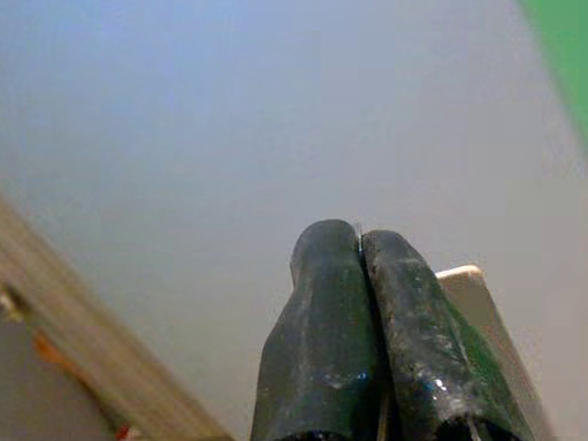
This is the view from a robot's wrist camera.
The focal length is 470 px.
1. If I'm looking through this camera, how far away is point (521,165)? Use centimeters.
32.3
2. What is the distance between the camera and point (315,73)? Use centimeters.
35.0
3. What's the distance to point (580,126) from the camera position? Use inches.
11.5
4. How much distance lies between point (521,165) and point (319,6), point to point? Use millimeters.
180
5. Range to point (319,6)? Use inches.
12.7
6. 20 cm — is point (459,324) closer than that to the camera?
Yes.
